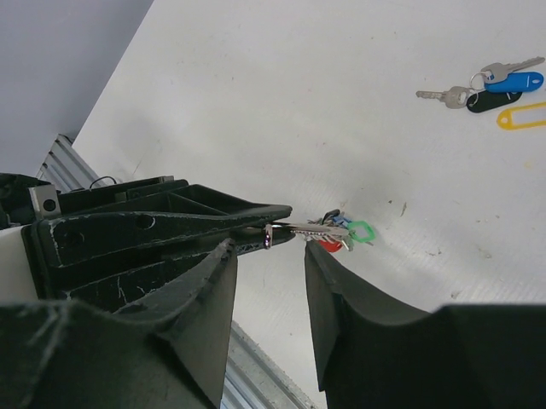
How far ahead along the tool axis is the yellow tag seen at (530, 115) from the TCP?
That'd be 19.1 centimetres.
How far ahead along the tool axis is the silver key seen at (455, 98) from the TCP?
That'd be 23.4 centimetres.
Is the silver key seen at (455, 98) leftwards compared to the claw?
No.
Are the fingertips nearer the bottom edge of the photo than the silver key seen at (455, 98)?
Yes.
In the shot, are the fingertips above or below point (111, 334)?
In the shot, the fingertips are above point (111, 334).
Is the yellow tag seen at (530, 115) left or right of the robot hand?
Right, I think.
